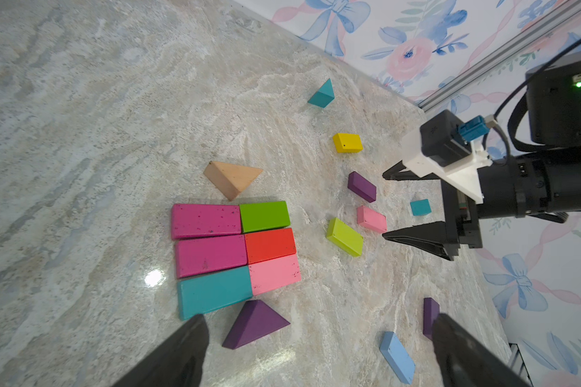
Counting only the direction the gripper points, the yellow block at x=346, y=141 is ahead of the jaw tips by 34.6 cm.
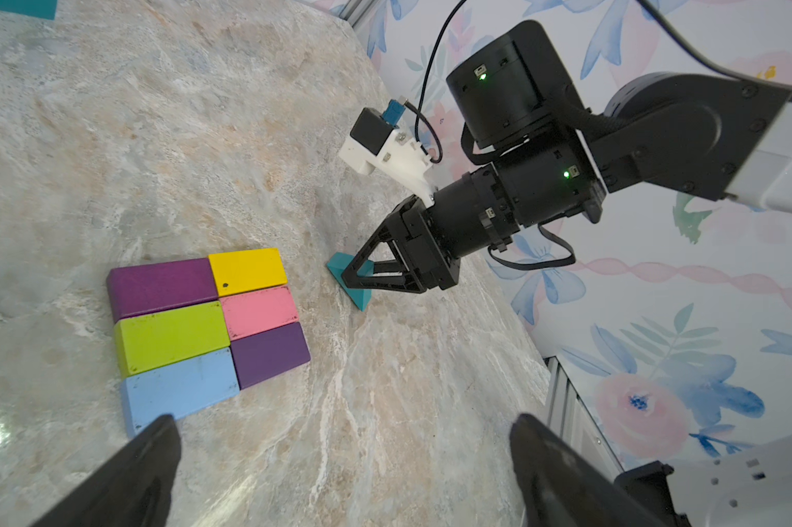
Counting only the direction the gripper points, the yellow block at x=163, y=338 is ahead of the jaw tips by 9.5 cm.
